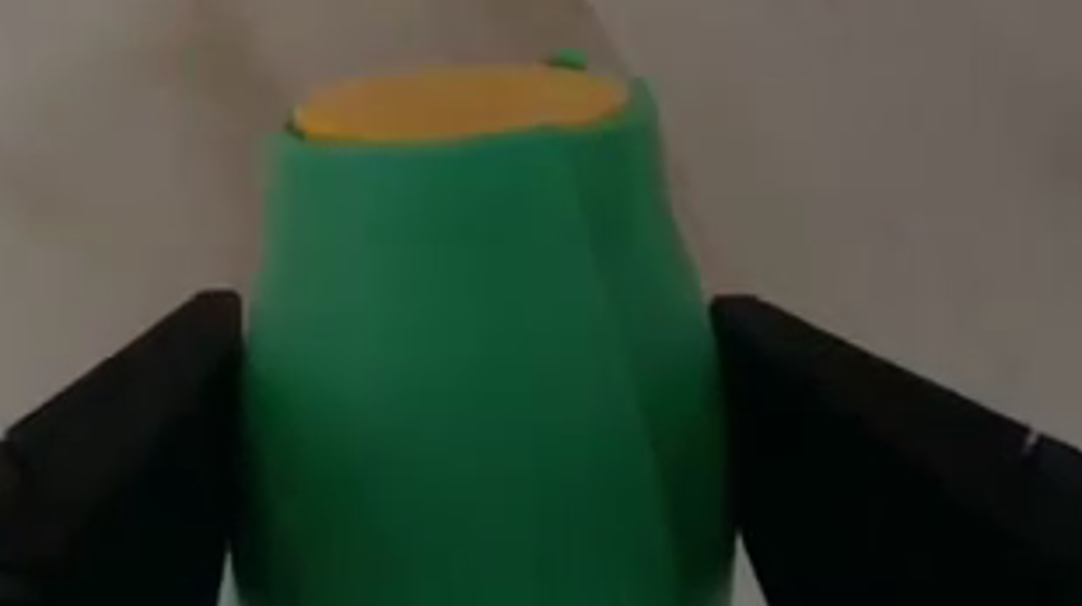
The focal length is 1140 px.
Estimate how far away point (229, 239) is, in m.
0.183
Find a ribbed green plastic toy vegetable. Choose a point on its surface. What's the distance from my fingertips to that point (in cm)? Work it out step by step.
Where the fingertips would meet: at (477, 356), depth ≈ 11.0 cm
Ribbed green plastic toy vegetable: at (484, 537), depth ≈ 8.4 cm
Ahead = object depth - fingertip depth = 8.4 - 11.0 = -2.6 cm
Right of the fingertips ≈ -0.2 cm
Down from the fingertips ≈ 0.9 cm
Straight-line distance = √(ahead² + right² + down²) = √((-2.6)² + (-0.2)² + 0.9²) = 2.8 cm
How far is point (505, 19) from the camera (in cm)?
17.7
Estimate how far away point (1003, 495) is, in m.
0.067
